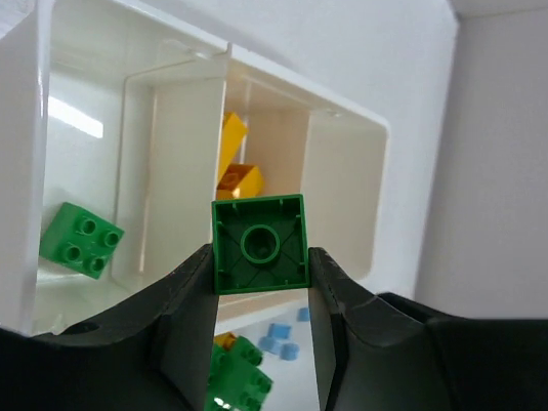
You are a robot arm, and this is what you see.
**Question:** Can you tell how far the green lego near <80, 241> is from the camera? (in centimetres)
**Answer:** 21.4 centimetres

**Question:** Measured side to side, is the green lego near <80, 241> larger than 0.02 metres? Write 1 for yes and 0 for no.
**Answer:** 1

